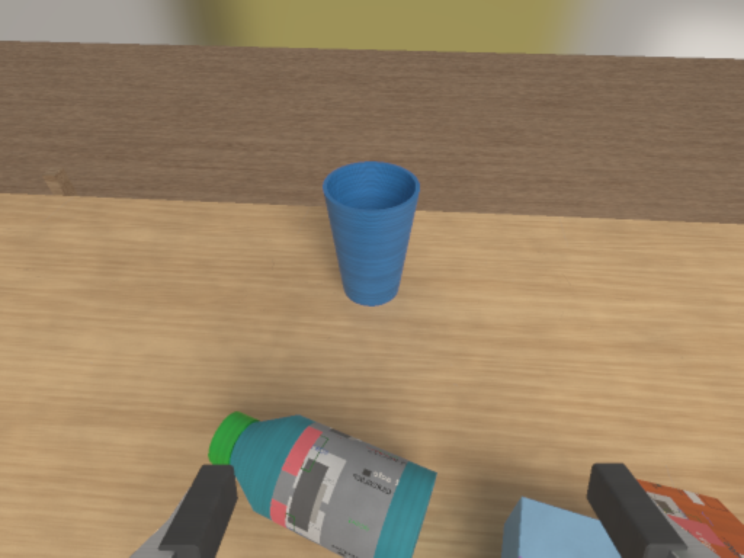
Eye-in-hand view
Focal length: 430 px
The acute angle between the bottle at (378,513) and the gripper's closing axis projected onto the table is 23°.
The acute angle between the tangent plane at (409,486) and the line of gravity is 76°.
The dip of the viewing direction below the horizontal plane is 43°.
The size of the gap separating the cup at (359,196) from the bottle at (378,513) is 118 mm.
